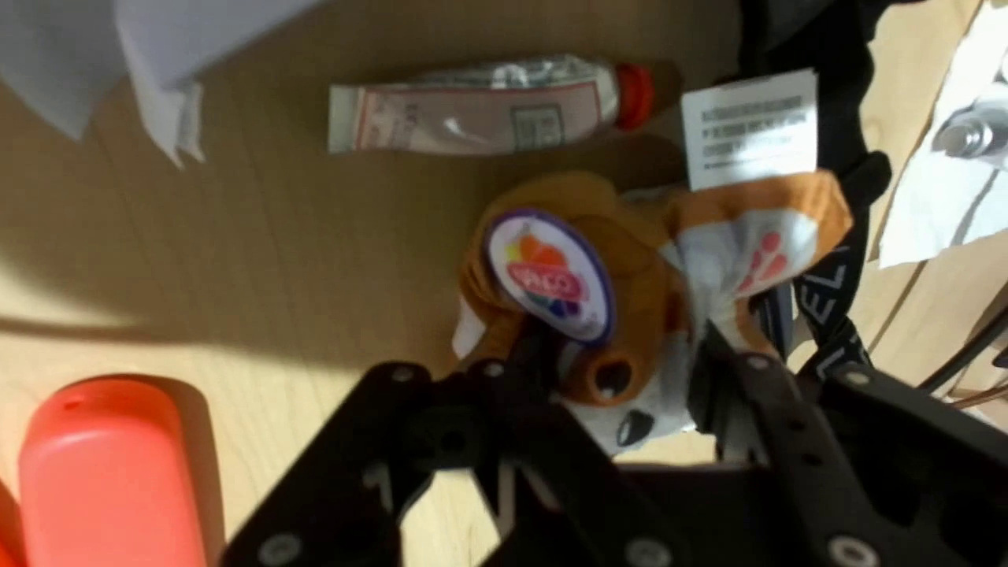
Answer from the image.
> Give me the width of the tube, please.
21 millimetres
> What's farther from the viewpoint: the black strap or the tube?
the black strap
> What's the distance from my viewpoint to the red case?
142 millimetres
> Let me check the distance from the tube at (x=489, y=109) to the red case at (x=109, y=472).
127 millimetres
